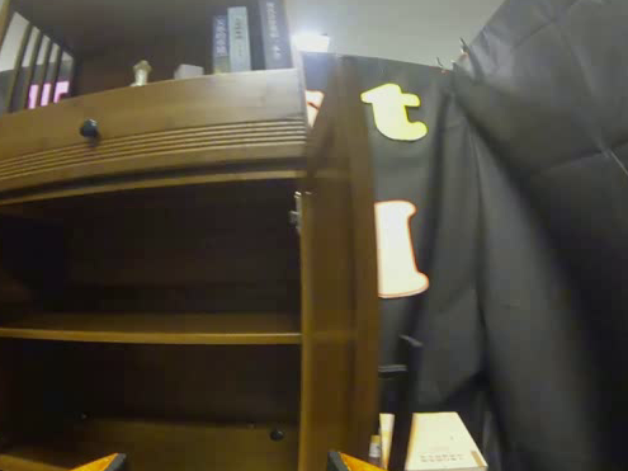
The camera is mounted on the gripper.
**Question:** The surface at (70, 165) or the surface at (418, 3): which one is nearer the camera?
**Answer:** The surface at (70, 165).

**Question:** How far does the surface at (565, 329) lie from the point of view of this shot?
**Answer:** 76.1 cm.

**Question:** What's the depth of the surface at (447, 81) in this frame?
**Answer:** 133.4 cm.

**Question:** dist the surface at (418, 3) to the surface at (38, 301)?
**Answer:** 181.8 cm.

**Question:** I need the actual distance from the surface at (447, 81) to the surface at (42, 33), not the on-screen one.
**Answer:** 126.4 cm.

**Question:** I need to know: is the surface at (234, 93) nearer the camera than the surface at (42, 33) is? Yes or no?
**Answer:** Yes.

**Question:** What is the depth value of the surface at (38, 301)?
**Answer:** 67.3 cm.

